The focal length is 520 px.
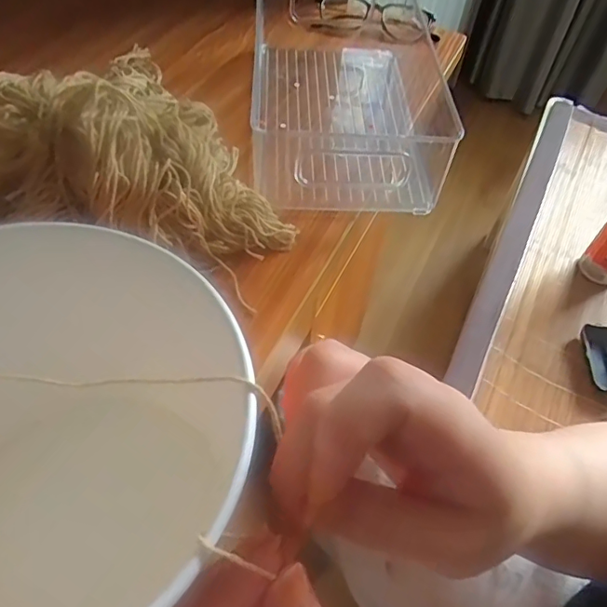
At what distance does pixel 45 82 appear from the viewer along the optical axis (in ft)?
1.18

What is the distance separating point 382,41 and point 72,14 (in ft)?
1.66

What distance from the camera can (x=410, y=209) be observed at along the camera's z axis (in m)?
0.42

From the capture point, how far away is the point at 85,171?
31.8cm

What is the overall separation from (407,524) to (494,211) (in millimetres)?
1324

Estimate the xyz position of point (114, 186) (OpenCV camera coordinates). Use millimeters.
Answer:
(-115, -71, 321)

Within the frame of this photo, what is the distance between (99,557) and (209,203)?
222 mm

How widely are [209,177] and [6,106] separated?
0.14 meters

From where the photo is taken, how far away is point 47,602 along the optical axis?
24.6cm

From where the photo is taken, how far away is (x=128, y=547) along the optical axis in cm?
25.9

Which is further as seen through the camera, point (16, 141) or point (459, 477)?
point (16, 141)

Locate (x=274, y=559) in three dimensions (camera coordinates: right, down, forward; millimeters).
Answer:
(-9, 79, 162)

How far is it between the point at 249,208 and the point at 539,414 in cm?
52.6

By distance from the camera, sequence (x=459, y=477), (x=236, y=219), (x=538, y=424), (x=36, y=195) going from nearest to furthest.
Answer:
(x=459, y=477)
(x=36, y=195)
(x=236, y=219)
(x=538, y=424)

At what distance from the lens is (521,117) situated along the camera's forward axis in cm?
154.9

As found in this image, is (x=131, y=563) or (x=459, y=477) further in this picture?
(x=131, y=563)

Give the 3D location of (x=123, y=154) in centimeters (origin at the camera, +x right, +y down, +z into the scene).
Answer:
(-11.2, -9.3, 32.6)

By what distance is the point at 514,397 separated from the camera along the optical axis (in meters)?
0.70

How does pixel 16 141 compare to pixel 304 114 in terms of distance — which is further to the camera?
pixel 304 114

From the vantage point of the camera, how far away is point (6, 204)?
320mm

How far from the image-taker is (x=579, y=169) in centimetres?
93.7

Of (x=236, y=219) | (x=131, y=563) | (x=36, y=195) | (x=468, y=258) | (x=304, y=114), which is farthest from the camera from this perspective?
(x=468, y=258)

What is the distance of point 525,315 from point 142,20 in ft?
2.34
